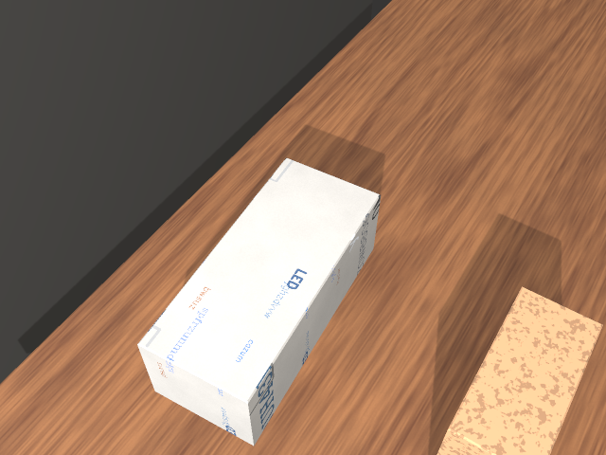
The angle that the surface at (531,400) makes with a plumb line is 90 deg.
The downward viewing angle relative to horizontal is 51 deg.
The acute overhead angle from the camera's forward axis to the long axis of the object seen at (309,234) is 28 deg.
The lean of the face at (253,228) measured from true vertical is 90 deg.
